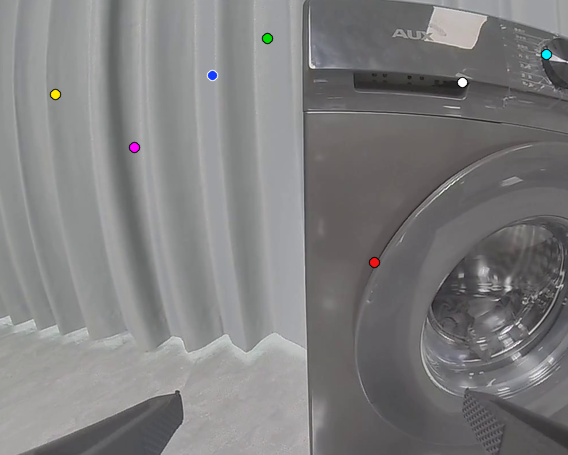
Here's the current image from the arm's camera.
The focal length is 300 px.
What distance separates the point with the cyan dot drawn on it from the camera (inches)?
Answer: 9.0 inches.
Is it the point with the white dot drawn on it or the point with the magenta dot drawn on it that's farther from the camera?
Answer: The point with the magenta dot drawn on it.
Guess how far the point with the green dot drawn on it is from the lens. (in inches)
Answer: 29.5 inches.
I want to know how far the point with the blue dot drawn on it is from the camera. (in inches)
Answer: 30.2 inches.
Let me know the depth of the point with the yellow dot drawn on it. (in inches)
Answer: 31.6 inches.
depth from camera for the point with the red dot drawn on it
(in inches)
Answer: 13.1 inches.
